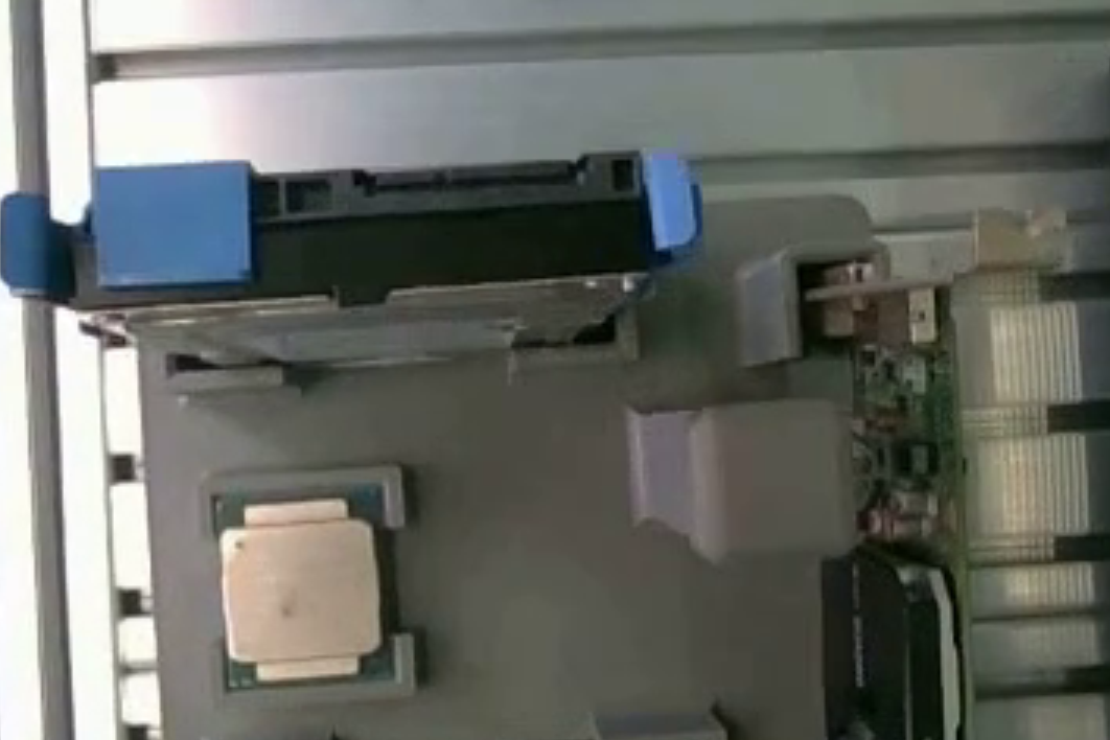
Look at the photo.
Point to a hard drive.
column 365, row 233
